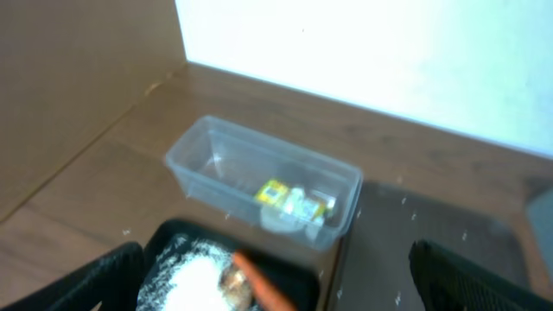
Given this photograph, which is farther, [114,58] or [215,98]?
[215,98]

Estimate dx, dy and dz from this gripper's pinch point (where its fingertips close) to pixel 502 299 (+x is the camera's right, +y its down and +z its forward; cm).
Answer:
(4.8, -0.3, -3.6)

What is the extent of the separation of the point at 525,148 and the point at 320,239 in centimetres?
58.7

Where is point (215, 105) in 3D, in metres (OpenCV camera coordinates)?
(-0.160, -0.127, 0.714)

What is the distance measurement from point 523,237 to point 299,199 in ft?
1.38

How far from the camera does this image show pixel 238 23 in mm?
706

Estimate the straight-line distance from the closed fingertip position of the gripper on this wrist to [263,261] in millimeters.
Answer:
388

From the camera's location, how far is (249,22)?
27.31 inches

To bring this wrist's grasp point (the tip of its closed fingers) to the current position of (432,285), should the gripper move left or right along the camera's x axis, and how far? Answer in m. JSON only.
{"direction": "right", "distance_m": 0.047}

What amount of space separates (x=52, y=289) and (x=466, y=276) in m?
0.10

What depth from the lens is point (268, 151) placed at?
0.53 metres

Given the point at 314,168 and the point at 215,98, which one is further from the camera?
the point at 215,98

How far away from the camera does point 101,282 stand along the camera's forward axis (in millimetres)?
72

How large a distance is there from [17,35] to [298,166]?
498 millimetres

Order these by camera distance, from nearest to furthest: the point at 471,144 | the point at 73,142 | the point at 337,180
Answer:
the point at 337,180, the point at 73,142, the point at 471,144

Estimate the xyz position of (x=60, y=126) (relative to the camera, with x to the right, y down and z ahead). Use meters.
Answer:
(-0.426, -0.057, 0.543)

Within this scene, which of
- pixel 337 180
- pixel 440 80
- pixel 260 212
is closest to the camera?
pixel 260 212

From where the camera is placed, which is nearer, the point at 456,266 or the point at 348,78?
the point at 456,266

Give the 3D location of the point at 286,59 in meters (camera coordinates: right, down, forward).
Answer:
(0.020, -0.251, 0.728)

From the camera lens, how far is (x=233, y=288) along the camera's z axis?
41.0cm

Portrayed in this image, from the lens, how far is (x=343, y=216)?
1.459 ft

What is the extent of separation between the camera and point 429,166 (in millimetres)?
616

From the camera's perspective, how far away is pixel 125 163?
57.8cm

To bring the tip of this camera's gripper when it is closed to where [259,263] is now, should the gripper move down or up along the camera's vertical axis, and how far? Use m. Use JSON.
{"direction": "down", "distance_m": 0.141}

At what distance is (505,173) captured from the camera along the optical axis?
614mm

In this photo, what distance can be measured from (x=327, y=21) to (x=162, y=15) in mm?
411
